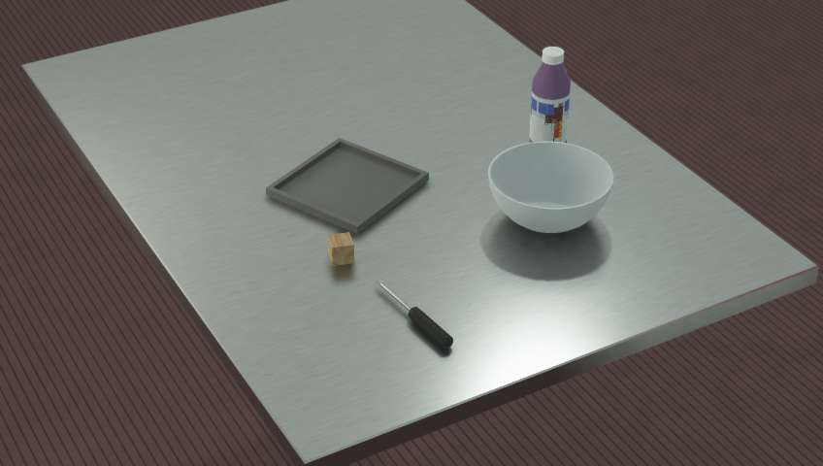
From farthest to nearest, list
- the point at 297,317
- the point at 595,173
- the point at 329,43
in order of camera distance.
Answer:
the point at 329,43
the point at 595,173
the point at 297,317

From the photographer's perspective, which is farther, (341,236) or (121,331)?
(121,331)

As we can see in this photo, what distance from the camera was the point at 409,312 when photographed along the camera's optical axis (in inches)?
70.29

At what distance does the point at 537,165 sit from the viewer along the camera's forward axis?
201.1 centimetres

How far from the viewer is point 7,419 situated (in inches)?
112.64

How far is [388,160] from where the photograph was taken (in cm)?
207.0

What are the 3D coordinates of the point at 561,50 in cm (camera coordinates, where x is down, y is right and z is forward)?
(-25.3, 20.9, 203.8)

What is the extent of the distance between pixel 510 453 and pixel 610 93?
141.8cm

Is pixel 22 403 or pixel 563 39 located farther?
pixel 563 39

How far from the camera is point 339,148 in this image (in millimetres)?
2114

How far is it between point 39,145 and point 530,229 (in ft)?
6.850

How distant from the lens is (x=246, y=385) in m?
1.708

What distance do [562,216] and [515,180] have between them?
0.143 m

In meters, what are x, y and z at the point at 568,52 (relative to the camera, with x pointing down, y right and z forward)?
(-0.504, 0.438, 4.094)

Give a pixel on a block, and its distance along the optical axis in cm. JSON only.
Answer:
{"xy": [341, 249], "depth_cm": 187.2}

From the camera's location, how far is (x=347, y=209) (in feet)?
6.514

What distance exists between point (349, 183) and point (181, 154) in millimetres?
258

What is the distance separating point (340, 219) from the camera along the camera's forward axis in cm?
195.0

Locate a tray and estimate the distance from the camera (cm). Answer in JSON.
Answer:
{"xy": [347, 184], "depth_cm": 203.5}
